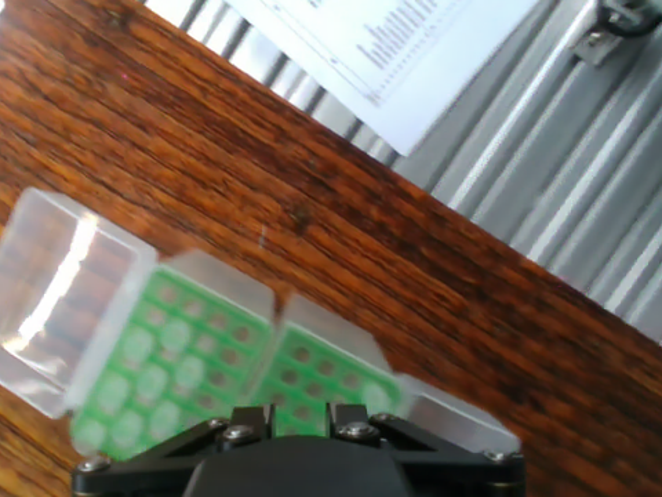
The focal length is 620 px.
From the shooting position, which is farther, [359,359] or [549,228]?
[549,228]

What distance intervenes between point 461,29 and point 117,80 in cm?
28.3

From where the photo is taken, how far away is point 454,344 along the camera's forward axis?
1.769 ft

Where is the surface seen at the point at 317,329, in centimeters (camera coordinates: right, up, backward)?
(-0.9, -5.5, -42.4)

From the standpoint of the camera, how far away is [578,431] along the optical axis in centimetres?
55.2

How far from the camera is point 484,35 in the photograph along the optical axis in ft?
1.675

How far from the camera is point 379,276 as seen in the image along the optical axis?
531mm

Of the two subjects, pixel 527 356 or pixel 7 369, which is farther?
pixel 527 356

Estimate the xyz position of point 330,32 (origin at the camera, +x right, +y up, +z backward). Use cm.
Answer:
(-0.1, 17.5, -50.5)

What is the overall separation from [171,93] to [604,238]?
38.2 centimetres

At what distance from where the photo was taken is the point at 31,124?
506 millimetres

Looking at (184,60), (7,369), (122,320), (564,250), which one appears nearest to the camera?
(122,320)

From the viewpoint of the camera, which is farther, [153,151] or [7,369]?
[153,151]

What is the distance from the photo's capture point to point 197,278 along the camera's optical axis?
408mm

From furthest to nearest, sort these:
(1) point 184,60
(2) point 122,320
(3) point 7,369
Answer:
(1) point 184,60 → (3) point 7,369 → (2) point 122,320

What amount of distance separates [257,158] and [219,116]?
0.045 metres

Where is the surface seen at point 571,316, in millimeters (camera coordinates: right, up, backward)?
(205, -58, -540)

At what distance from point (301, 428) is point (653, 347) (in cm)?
32.9

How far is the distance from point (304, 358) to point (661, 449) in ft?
1.176

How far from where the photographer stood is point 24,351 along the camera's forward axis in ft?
1.469

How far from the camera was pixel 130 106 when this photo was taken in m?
0.507

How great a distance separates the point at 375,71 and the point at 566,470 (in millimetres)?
380

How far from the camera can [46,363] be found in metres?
0.444
